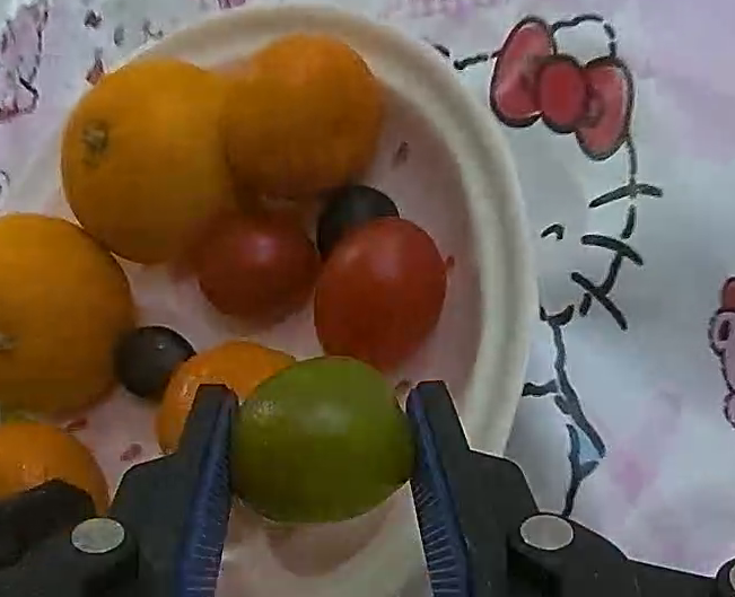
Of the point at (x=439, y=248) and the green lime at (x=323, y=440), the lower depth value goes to the green lime at (x=323, y=440).
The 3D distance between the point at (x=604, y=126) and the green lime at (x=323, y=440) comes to 10.5 centimeters.
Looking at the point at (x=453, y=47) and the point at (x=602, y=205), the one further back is the point at (x=453, y=47).
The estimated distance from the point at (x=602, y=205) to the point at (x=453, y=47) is 6.7 centimeters.
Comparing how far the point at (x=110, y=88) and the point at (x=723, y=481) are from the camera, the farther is the point at (x=110, y=88).
